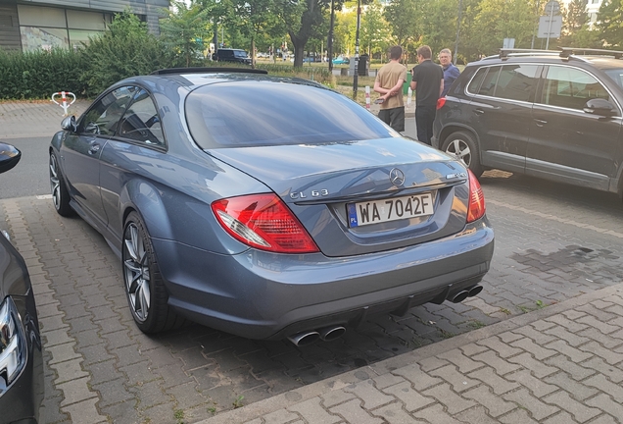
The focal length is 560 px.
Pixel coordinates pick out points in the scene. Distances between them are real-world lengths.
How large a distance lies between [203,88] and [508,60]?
5371mm

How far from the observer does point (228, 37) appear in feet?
139

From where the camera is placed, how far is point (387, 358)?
3248mm

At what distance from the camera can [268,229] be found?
269 centimetres

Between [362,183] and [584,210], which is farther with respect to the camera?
[584,210]

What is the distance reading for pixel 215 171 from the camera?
297 centimetres

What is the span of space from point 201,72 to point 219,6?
31.2 meters

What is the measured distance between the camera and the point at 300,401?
8.92 ft

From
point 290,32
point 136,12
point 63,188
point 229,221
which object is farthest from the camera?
point 290,32

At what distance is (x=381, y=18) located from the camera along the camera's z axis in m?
62.6

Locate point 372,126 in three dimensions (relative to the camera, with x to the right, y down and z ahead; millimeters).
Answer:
(425, -595, 3912)

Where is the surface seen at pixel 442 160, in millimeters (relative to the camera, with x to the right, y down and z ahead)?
(754, -297, 3254)

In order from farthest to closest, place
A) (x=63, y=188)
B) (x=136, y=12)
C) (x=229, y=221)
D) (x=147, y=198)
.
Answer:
(x=136, y=12) > (x=63, y=188) > (x=147, y=198) > (x=229, y=221)

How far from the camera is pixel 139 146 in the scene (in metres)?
3.74

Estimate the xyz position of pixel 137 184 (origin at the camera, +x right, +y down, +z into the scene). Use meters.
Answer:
(-1.09, -0.17, 3.53)

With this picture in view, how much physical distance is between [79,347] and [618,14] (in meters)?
62.7

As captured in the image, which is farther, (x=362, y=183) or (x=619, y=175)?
(x=619, y=175)

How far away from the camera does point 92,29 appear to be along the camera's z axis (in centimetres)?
2898

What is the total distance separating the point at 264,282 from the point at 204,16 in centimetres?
1982

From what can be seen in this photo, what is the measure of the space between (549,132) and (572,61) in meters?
0.89

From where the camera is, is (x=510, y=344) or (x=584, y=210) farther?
(x=584, y=210)

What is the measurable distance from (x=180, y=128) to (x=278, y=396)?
5.42ft

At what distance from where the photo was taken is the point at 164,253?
3.12 m
